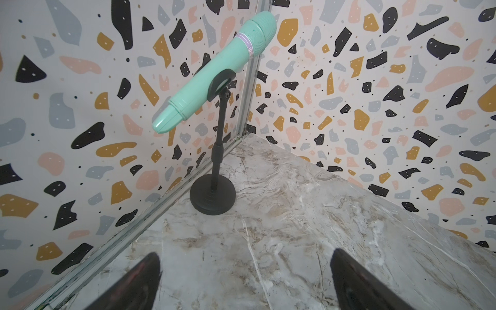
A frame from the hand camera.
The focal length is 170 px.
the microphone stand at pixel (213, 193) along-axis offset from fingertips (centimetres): 28
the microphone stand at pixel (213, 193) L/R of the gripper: left
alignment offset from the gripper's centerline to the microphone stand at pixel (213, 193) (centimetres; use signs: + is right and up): [-8, -17]
